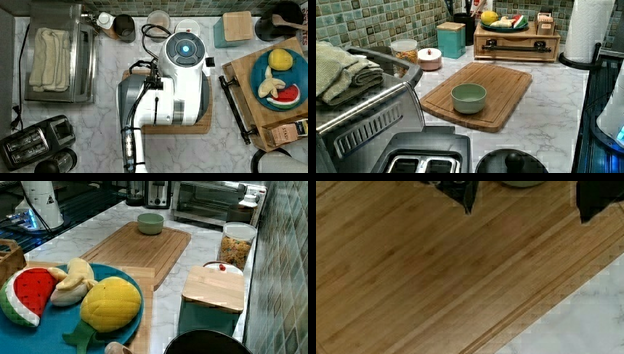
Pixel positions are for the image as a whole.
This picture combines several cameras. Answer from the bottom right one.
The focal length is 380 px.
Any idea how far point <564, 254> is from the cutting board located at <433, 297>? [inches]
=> roughly 6.4 inches
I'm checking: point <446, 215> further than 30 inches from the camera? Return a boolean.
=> False
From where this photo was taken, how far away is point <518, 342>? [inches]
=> 17.5 inches or so.
